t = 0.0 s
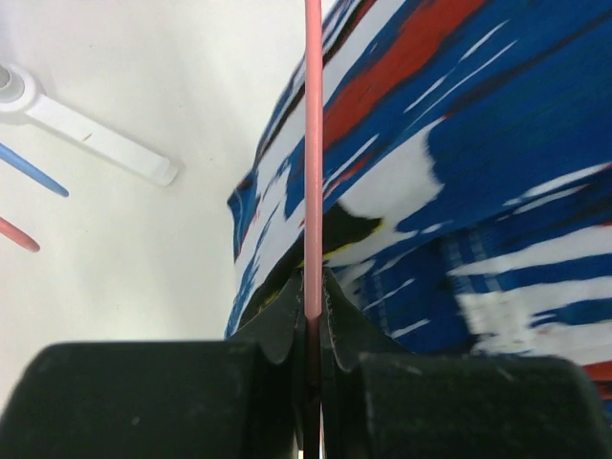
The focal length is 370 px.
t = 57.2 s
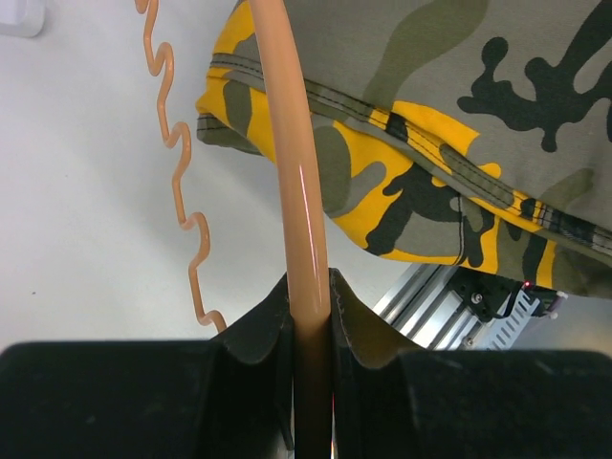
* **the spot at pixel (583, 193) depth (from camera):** 18.9 centimeters
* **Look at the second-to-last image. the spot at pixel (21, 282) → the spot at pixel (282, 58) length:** 42.5 centimeters
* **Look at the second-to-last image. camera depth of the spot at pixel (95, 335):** 37.4 centimeters
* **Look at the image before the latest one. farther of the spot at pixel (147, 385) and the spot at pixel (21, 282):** the spot at pixel (21, 282)
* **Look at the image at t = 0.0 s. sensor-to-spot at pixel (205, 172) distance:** 45.7 centimeters
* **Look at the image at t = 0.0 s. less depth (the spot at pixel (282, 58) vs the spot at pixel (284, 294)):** the spot at pixel (284, 294)
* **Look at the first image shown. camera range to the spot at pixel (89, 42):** 44.7 centimeters
